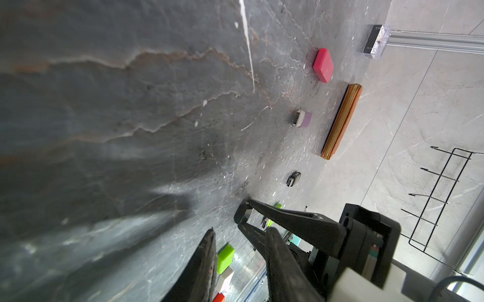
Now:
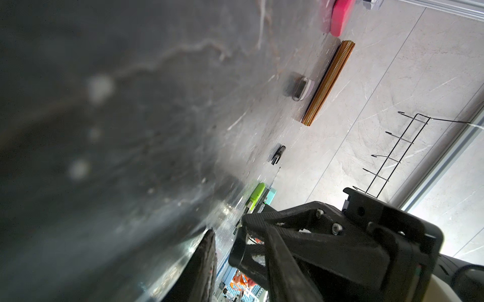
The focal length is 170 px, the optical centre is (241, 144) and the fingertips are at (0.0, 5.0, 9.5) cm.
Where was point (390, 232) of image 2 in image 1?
[354, 220]
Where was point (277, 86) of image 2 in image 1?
[272, 113]
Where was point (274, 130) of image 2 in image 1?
[280, 148]
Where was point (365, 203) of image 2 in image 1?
[349, 209]
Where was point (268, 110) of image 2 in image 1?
[268, 128]
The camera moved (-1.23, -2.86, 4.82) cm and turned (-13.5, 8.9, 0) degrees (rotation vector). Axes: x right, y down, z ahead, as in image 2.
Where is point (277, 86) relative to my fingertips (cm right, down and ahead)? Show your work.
In image 1: (272, 113)
Lens distortion: small
Corrected for the turn = (272, 113) rotated by (13.5, -8.9, 0) degrees = (246, 70)
Parallax in x = 246 - 277 = -31 px
Pixels from centre = 246 - 241 = 5 px
Depth = (focal length * move right - pixels from centre * move ahead) / parallax = (170 * (-1.23) - 5 * 4.82) / (-31) = (-209.1 - 24.1) / (-31) = -233.2 / (-31) = 7.5 cm
Right of the camera ≈ 1.6 cm
Down from the camera ≈ -2.4 cm
Offset = (right, down, depth) - fingertips = (1.6, -2.4, 7.5) - (0.0, 5.0, 9.5) = (1.6, -7.4, -2.0) cm
If I closed now, would that point be between the fingertips? no
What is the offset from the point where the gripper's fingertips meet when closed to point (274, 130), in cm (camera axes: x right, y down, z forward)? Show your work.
In image 1: (280, 148)
Lens distortion: small
Corrected for the turn = (280, 148) rotated by (13.5, -8.9, 0) degrees = (253, 108)
Parallax in y = 108 - 130 = -22 px
Pixels from centre = 108 - 144 = -36 px
Depth = (focal length * move down - pixels from centre * move ahead) / parallax = (170 * (-2.86) - (-36) * 4.82) / (-22) = (-486.2 - (-173.52)) / (-22) = -312.68 / (-22) = 14.2 cm
Right of the camera = (x - centre x) * depth / focal length = (274 - 241) * 14.2 / 170 = 2.8 cm
Down from the camera = (y - centre y) * depth / focal length = (130 - 144) * 14.2 / 170 = -1.2 cm
Offset = (right, down, depth) - fingertips = (2.8, -1.2, 14.2) - (0.0, 5.0, 9.5) = (2.8, -6.2, 4.7) cm
If I closed now, would that point be between the fingertips? no
